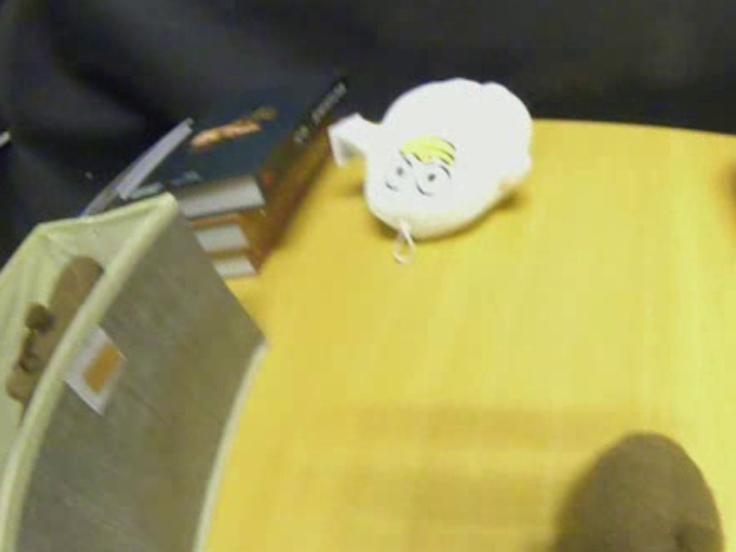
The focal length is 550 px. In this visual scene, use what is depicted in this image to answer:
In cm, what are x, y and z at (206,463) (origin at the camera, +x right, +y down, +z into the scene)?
(-13.7, 14.5, 39.3)

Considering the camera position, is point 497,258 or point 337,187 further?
point 337,187

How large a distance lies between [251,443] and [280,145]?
11.92 inches

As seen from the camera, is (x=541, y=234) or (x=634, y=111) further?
(x=634, y=111)

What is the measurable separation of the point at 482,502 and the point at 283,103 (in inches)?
20.80

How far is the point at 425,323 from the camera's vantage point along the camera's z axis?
0.440 meters

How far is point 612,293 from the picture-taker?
16.02 inches

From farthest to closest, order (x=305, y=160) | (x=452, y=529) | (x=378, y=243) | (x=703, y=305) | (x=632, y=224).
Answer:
(x=305, y=160)
(x=378, y=243)
(x=632, y=224)
(x=703, y=305)
(x=452, y=529)

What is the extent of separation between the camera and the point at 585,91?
712mm

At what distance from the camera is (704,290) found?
0.382 metres

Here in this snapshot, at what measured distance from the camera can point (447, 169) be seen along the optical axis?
0.476 m

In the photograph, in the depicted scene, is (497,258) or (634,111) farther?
(634,111)

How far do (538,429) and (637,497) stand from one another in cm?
11.1

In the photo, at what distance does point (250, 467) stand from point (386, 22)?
66.7 cm

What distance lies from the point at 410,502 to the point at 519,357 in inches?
5.63

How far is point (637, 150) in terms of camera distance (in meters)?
0.570

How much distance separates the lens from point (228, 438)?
42.0 centimetres

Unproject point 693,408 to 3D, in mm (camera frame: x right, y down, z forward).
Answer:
(210, 99, 306)

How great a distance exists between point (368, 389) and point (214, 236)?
24.0 cm

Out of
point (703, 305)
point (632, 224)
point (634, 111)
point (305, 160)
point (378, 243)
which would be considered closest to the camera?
point (703, 305)

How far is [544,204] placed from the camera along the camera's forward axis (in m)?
0.522

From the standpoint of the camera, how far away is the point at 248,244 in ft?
1.766

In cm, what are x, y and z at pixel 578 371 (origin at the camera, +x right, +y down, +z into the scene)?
(14.6, 7.6, 36.0)
